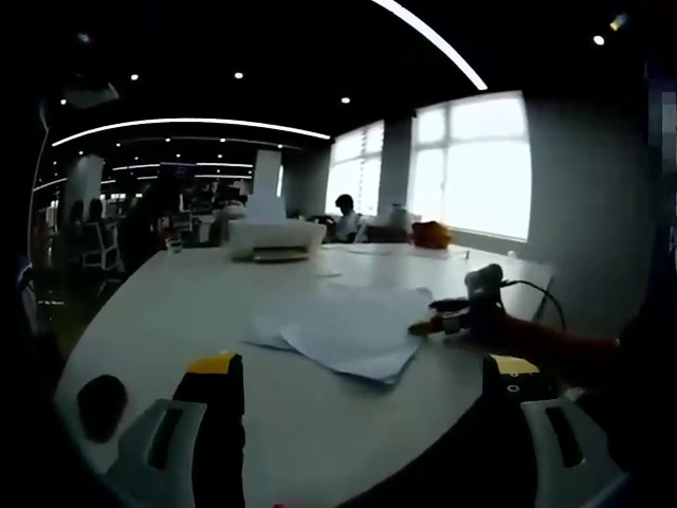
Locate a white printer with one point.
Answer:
(277,237)

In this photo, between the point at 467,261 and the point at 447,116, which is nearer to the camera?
the point at 467,261

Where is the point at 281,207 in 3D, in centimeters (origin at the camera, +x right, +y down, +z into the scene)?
(-41.7, -25.7, 115.0)

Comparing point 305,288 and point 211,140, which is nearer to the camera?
point 305,288

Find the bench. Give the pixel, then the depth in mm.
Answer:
[169, 307], 343 mm

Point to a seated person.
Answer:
[346, 217]

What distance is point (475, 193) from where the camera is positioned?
2.27 meters

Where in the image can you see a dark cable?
(545, 292)

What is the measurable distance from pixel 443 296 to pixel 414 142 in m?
2.94

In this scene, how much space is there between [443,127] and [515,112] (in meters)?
1.04

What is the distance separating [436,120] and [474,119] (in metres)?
0.60

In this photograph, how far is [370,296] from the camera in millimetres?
570

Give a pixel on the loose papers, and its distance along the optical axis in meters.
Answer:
(349, 329), 0.392 meters

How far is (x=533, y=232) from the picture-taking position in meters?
1.74

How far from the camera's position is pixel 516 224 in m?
1.90

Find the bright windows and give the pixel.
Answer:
(477, 164)

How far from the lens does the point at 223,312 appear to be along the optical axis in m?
0.39

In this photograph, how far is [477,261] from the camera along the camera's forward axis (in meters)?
1.23

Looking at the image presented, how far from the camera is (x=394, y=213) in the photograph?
8.734ft

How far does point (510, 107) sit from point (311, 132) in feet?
11.65

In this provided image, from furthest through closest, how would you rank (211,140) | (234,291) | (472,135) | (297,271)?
(211,140)
(472,135)
(297,271)
(234,291)

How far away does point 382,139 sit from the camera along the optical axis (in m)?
3.36

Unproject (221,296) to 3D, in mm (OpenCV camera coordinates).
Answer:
(-327, 100, 454)
